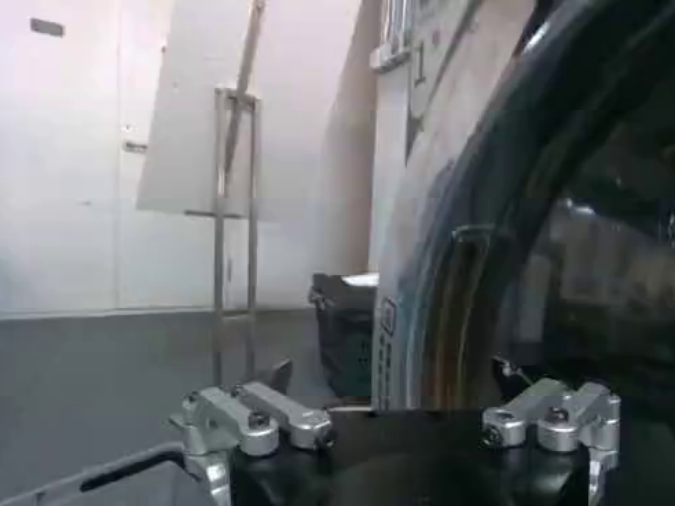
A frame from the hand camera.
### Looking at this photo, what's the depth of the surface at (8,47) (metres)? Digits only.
2.74

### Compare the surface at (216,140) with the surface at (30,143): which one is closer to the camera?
surface at (216,140)

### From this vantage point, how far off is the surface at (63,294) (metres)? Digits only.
2.92

